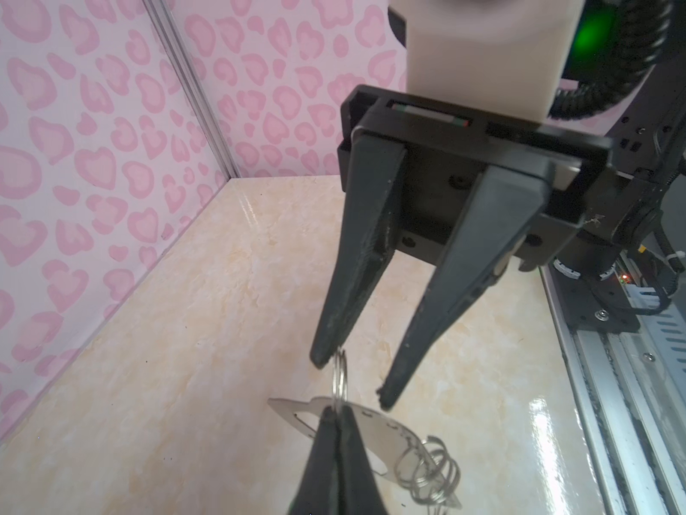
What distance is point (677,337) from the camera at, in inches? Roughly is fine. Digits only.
13
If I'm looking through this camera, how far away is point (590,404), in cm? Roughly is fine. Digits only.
31
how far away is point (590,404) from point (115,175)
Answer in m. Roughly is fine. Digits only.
0.79
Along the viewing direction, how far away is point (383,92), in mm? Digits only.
121
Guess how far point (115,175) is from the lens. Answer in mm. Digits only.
545
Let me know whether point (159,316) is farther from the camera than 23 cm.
Yep
